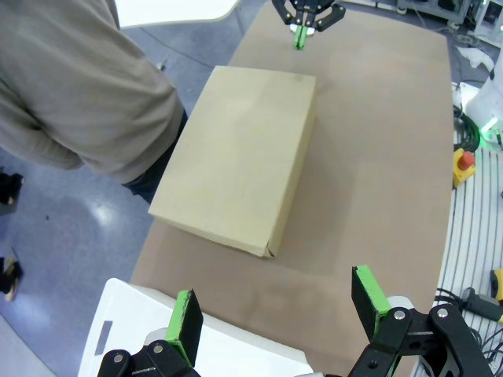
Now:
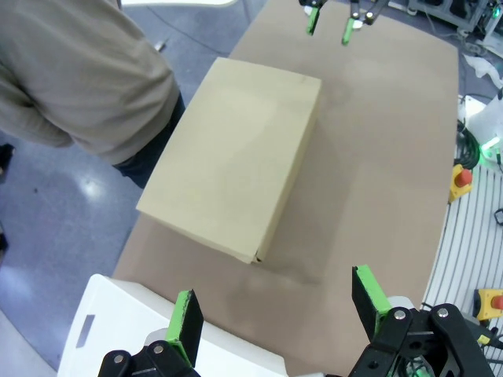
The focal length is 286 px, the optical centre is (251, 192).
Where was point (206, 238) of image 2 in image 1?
[217, 234]
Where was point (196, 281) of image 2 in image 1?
[210, 282]
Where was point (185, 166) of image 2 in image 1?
[193, 168]
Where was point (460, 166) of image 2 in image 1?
[461, 150]
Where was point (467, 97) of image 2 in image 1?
[461, 84]
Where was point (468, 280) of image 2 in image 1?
[483, 262]
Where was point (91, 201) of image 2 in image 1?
[104, 224]
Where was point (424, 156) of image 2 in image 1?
[423, 142]
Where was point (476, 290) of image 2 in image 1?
[492, 271]
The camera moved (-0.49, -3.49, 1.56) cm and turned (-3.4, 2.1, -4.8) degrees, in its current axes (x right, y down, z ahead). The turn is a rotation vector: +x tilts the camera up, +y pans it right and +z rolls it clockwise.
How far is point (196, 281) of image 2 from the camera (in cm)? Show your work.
Same point in image 1: (210, 282)
Lens distortion: small
Without the rotation = (210, 282) rotated by (3.4, -2.1, 4.8) degrees = (193, 260)
Disparity in y = 260 − 281 = -21 px
Pixels from centre = 260 − 192 = 68 px
Depth = (focal length × move down − pixels from centre × move ahead) ÷ disparity = (286 × (-3.49) − 68 × 1.56) ÷ (-21) = (-998.14 − 106.08) ÷ (-21) = -1104.22 ÷ (-21) = 52.6 cm
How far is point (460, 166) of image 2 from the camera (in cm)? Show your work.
Same point in image 1: (461, 150)
Lens distortion: too large to triangulate
Depth by eye ≈ 60.5 cm
